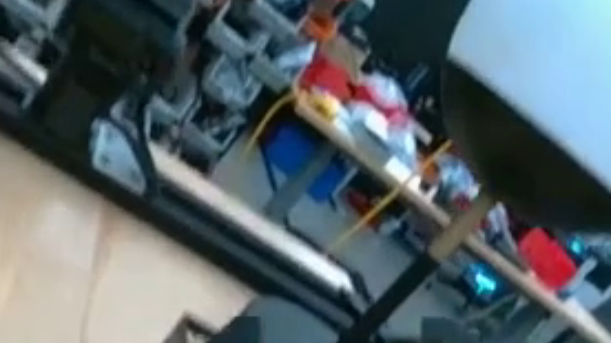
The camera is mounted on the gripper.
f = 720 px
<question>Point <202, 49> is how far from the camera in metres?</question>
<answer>Around 2.21 m.</answer>
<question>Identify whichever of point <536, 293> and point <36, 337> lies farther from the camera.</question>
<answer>Point <536, 293> is deeper.</answer>
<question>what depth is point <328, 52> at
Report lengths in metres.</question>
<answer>The depth is 2.66 m.</answer>
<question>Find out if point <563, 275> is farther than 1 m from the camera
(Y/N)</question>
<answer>Y</answer>
